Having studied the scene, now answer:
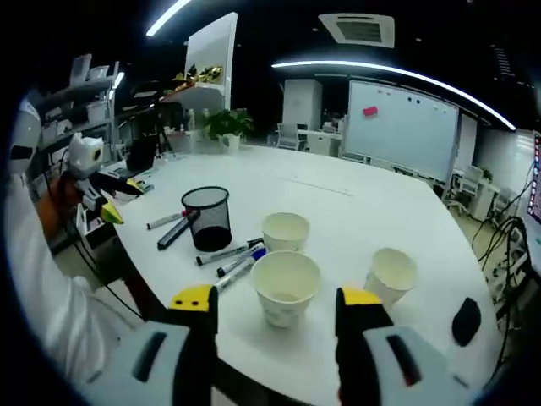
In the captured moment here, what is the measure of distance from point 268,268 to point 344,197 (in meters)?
0.43

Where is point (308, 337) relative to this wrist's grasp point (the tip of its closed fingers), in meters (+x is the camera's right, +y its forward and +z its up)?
(0.027, 0.043, -0.110)

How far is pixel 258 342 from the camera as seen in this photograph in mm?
164

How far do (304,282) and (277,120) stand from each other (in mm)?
5986

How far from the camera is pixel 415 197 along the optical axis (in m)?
0.60

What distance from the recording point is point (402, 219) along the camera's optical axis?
436 millimetres

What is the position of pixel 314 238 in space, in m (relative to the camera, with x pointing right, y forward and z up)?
(0.076, 0.361, -0.073)

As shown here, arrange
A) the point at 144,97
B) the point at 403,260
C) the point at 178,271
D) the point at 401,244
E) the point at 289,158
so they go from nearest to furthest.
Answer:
1. the point at 403,260
2. the point at 178,271
3. the point at 401,244
4. the point at 289,158
5. the point at 144,97

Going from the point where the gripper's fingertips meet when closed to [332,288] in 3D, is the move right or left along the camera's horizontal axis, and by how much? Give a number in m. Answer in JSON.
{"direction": "right", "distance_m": 0.073}

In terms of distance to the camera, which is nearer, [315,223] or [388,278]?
[388,278]

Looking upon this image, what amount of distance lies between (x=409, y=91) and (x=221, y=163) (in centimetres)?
137.4

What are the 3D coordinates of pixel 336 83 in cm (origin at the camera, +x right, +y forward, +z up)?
(192.3, 460.9, 390.6)

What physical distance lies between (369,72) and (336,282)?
5.27m

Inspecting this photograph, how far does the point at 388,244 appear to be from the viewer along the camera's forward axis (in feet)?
1.10

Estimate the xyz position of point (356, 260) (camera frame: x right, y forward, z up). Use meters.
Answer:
(0.146, 0.297, -0.108)

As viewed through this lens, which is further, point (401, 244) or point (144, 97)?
point (144, 97)

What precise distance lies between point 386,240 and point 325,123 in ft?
18.44

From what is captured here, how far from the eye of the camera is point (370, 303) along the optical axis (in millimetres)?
76

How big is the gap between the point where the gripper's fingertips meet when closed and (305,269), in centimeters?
7.8

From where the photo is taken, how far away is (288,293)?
23.2 centimetres

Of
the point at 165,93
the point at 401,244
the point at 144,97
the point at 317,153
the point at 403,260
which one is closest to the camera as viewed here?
the point at 403,260

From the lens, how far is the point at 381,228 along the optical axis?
0.40 metres

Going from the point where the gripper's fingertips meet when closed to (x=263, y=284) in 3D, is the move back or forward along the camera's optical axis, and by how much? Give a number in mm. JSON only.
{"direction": "forward", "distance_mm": 74}

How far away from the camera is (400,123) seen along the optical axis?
96.5 centimetres

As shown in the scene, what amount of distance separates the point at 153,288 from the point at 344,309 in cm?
28.0

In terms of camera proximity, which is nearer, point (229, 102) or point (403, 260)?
point (403, 260)

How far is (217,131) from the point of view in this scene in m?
1.05
